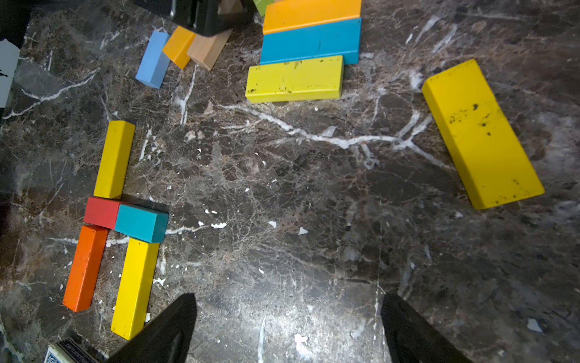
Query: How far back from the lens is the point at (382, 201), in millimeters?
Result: Somewhere near 157 millimeters.
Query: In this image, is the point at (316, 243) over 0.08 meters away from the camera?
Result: Yes.
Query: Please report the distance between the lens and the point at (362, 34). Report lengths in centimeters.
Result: It's 18.1 centimeters away.
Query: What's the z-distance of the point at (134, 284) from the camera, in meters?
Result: Estimated at 0.211 meters.
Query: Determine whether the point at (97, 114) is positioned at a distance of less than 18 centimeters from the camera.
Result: No.
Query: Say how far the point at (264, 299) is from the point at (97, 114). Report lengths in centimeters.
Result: The distance is about 34.3 centimeters.
